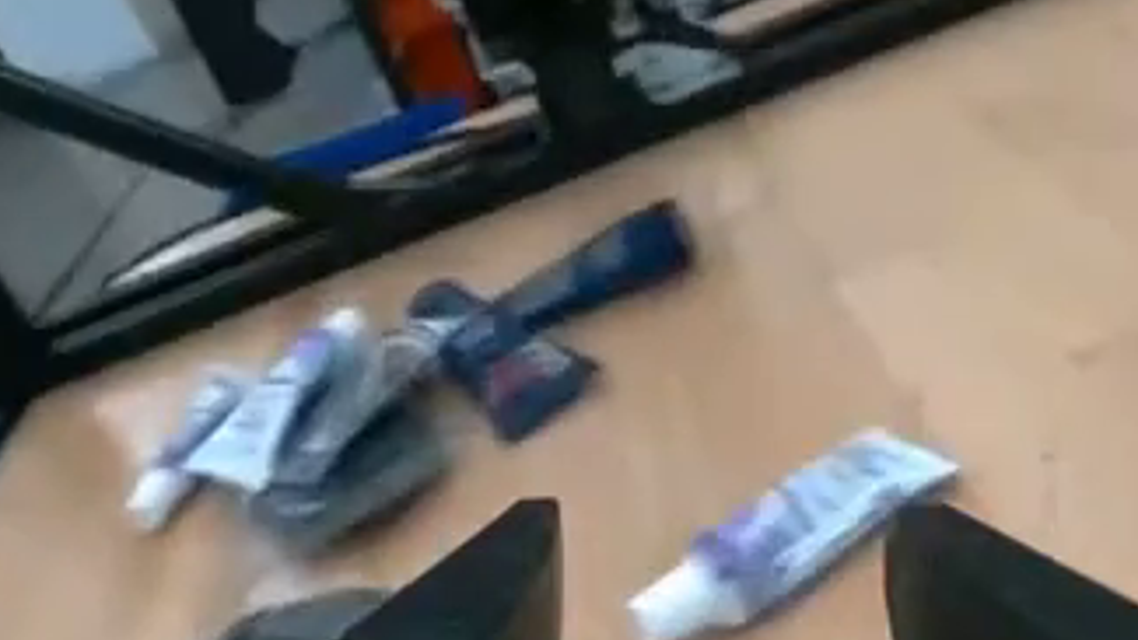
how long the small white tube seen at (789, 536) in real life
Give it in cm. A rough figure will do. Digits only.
10
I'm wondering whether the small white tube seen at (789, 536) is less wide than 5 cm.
Yep.
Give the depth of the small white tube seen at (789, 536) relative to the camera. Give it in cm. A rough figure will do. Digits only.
31
